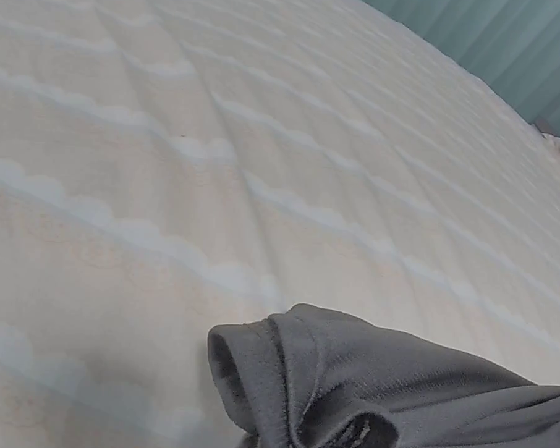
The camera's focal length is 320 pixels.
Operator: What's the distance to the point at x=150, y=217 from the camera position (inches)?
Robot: 6.5 in
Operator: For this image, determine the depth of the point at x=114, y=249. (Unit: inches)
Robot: 5.7 in
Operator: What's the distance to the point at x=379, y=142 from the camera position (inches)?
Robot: 12.8 in
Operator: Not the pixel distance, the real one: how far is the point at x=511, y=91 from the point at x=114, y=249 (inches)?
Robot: 75.5 in
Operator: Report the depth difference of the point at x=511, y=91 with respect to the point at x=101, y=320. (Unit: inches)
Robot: 50.0 in
